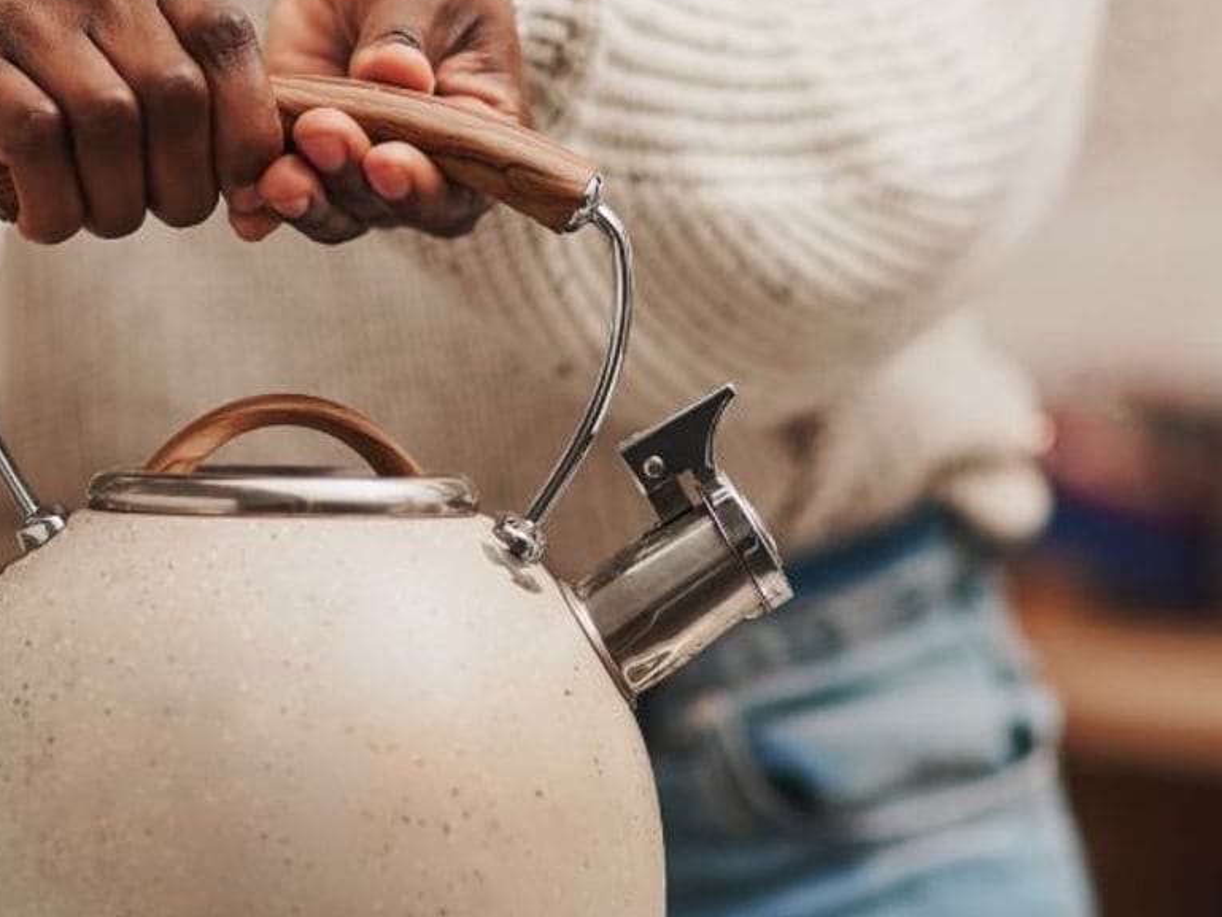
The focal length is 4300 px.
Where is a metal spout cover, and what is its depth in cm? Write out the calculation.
Position in the image: (682, 553)
Edges: (644, 690), (723, 385)
Size in pixels = sqrt((723 - 644)**2 + (690 - 385)**2) = 315 px
Physical size ~ 8.2 cm
Distance = focal length * physical size / size in pixels = 4300 * 8.2 / 315 = 111.9 cm
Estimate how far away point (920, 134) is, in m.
1.33
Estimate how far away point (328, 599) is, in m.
1.03
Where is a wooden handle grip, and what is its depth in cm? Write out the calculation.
Position in the image: (455, 143)
Edges: (277, 78), (582, 191)
Size in pixels = sqrt((582 - 277)**2 + (191 - 78)**2) = 325 px
Physical size ~ 8.1 cm
Distance = focal length * physical size / size in pixels = 4300 * 8.1 / 325 = 107.2 cm
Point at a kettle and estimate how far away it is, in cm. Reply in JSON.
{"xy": [313, 719], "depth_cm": 102.1}
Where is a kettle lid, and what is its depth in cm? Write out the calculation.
Position in the image: (278, 487)
Edges: (97, 475), (467, 479)
Size in pixels = sqrt((467 - 97)**2 + (479 - 475)**2) = 370 px
Physical size ~ 9.3 cm
Distance = focal length * physical size / size in pixels = 4300 * 9.3 / 370 = 108.1 cm
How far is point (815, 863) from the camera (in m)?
1.54
